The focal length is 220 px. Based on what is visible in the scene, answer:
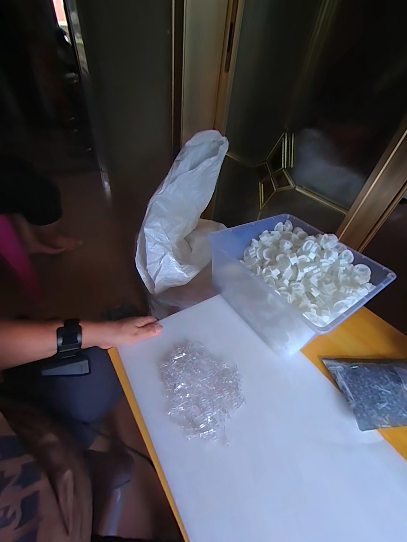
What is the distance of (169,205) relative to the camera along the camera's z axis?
0.692 metres

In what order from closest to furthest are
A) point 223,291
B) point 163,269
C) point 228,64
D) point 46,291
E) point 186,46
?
point 223,291, point 163,269, point 186,46, point 228,64, point 46,291

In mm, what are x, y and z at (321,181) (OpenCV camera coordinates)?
(638, -483, 1198)

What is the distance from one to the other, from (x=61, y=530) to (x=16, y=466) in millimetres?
93

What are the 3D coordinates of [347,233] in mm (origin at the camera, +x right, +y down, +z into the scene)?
(465, -122, 719)

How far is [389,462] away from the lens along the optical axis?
33.4 cm

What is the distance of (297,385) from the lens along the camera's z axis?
1.349 feet

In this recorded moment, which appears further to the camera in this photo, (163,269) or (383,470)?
(163,269)

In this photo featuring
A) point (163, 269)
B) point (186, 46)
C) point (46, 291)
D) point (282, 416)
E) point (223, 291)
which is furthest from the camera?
point (46, 291)

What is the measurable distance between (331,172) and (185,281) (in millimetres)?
1062

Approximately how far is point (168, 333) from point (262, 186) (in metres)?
0.745

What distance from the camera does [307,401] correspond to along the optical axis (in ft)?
1.284

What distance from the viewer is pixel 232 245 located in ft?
1.822

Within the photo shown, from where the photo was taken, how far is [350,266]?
50.0cm

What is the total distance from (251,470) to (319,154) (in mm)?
1393

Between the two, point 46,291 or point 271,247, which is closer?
point 271,247

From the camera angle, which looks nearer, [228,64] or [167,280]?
[167,280]

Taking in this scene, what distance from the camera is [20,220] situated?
3.031 ft

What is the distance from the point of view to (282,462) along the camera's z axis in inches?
12.70

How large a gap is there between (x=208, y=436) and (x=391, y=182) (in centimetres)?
74.2

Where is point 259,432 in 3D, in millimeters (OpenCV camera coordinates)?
(88, 253, 349)

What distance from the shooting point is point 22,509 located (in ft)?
0.698

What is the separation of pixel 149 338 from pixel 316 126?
120.7 centimetres
